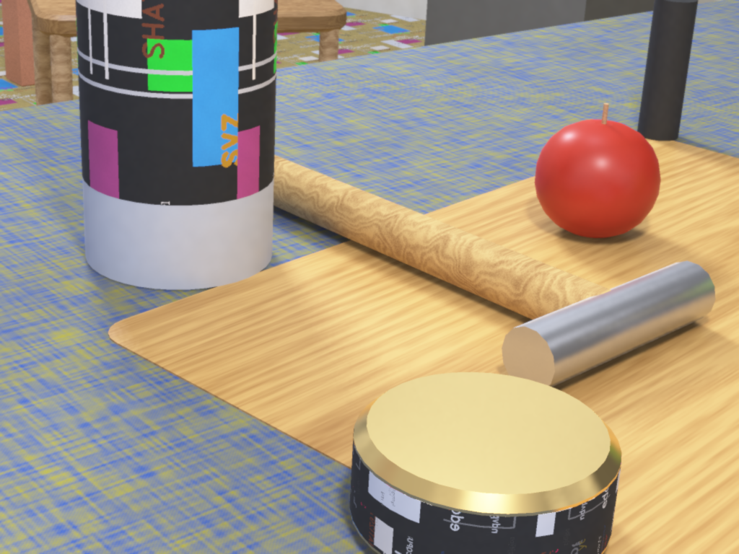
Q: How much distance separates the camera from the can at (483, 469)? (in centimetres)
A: 39.6 cm
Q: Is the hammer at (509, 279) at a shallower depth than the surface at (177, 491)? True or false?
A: False
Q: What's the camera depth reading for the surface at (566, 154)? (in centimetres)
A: 65.0 cm
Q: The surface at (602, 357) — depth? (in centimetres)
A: 52.9 cm
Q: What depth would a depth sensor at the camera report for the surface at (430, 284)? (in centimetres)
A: 61.1 cm
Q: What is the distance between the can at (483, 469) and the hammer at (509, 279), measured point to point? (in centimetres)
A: 18.7 cm
